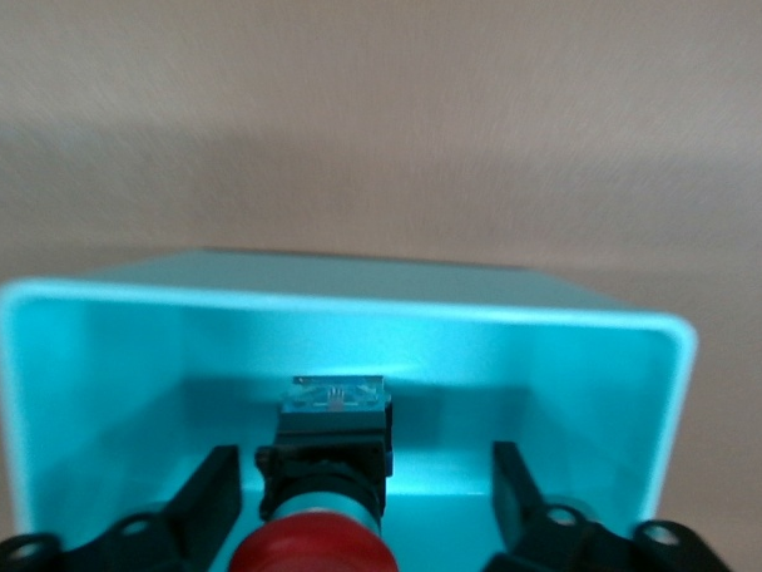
How far left/right must the TCP travel to sit in line with the cyan box @ (107, 333) in meters? No need to be exact.
left 0.07 meters
Please find the distance between the red button @ (322, 522) and the gripper's fingertips. Measure in meters. No need to be exact.
0.06 meters
Homework: given the wrist camera view, must the robot's hand move up or down to point directly at the cyan box @ (107, 333)?
up
